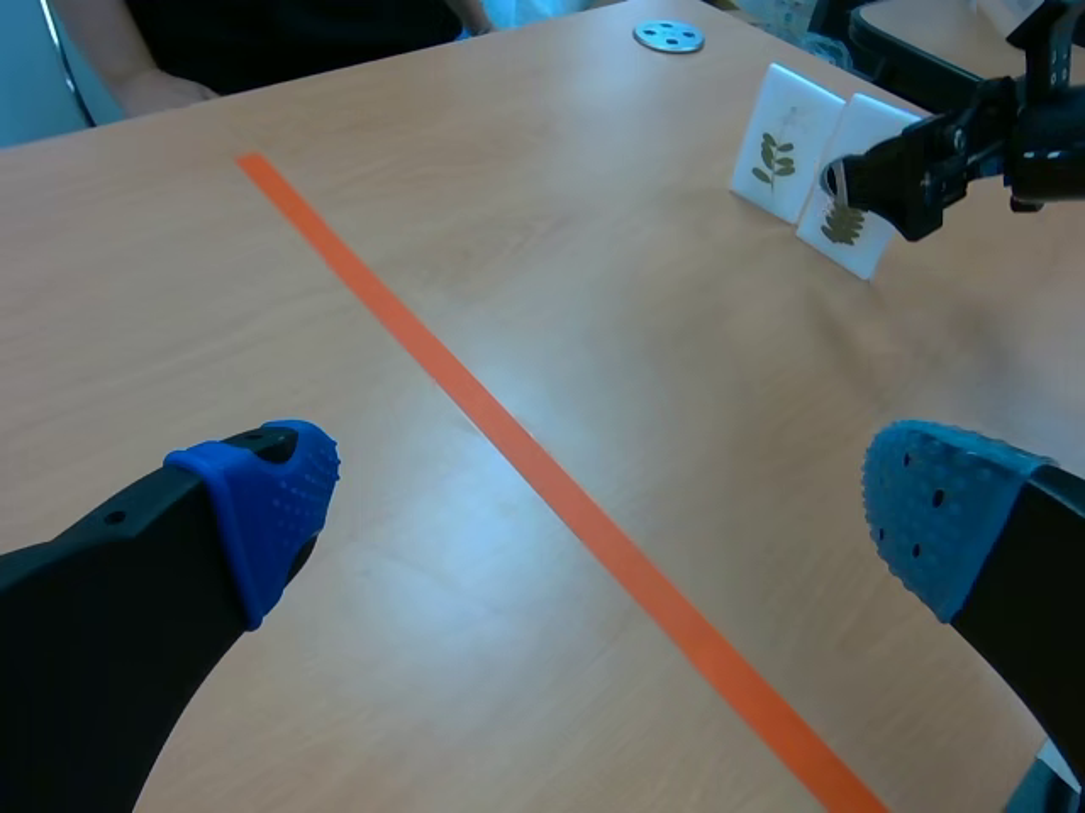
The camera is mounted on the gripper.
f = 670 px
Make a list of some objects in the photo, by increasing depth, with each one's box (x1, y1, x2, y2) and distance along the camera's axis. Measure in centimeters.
- orange tape strip: [237, 154, 887, 813], 27.1 cm
- white tile: [797, 93, 917, 279], 46.3 cm
- white tile: [731, 64, 844, 224], 50.1 cm
- round metal disc: [634, 20, 705, 54], 69.6 cm

